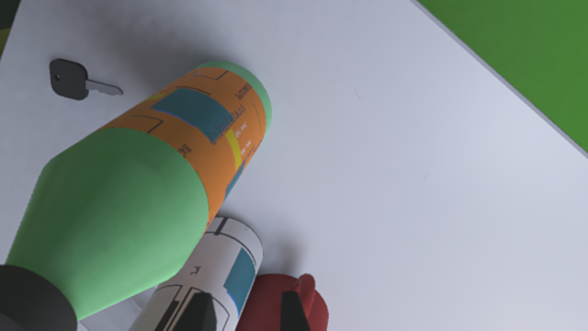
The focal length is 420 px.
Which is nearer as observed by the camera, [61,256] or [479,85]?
[61,256]

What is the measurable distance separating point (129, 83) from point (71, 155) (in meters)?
0.14

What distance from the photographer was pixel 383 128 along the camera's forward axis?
0.25 meters

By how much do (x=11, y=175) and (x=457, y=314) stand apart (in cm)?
34.7

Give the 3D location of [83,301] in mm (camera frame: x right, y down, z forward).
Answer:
(-60, 39, 120)

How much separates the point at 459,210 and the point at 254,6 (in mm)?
173

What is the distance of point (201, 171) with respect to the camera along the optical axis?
6.36 inches

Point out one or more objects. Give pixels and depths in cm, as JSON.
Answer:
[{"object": "can", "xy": [210, 271], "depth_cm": 24.7}, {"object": "bottle", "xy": [131, 199], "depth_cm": 13.3}, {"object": "key", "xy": [75, 81], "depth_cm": 27.0}]

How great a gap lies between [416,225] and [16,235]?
0.725 ft

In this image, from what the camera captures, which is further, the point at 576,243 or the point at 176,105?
the point at 576,243

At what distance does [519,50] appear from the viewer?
87.4cm

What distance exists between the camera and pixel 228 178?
0.18 meters

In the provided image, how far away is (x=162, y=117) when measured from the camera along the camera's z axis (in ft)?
0.55

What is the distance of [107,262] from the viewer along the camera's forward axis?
12.5 cm

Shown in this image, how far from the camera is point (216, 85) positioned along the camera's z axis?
0.21 metres

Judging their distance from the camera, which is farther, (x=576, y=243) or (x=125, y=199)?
(x=576, y=243)

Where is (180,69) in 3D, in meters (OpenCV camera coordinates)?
(-0.069, -0.058, 0.256)

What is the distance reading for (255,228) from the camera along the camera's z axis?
30.0cm
